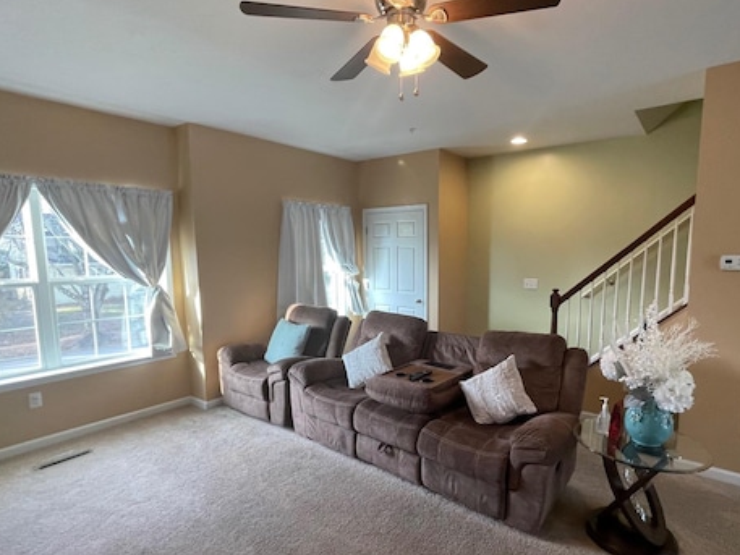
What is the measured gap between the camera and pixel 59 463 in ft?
10.4

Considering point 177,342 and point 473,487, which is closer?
point 473,487

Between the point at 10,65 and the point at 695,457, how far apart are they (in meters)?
4.58

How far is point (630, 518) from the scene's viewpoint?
195 centimetres

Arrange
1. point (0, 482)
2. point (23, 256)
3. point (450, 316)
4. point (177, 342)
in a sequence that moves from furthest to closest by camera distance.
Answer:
point (450, 316), point (177, 342), point (23, 256), point (0, 482)

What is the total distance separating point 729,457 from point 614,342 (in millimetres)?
1114

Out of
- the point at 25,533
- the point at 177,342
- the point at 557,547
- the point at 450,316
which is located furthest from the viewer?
the point at 450,316

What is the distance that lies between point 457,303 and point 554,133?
223 cm

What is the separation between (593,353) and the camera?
356 cm

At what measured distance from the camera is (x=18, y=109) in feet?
11.1

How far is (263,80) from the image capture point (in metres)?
2.99

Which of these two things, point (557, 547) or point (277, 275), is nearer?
point (557, 547)

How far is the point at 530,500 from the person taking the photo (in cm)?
208

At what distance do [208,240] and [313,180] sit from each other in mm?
1506

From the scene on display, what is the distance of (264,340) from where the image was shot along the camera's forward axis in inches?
182

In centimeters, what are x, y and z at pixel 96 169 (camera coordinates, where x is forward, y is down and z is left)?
(374, -89, 226)

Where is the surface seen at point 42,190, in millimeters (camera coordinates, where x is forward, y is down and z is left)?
(3437, -652, 2465)

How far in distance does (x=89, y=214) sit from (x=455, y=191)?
144 inches

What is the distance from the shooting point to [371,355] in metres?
3.32

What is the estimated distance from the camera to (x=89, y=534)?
2.35 m

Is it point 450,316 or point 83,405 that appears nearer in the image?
point 83,405

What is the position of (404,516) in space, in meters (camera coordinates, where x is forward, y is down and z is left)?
(2.34, 1.43, -0.21)

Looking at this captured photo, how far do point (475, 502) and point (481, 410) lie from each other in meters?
0.55
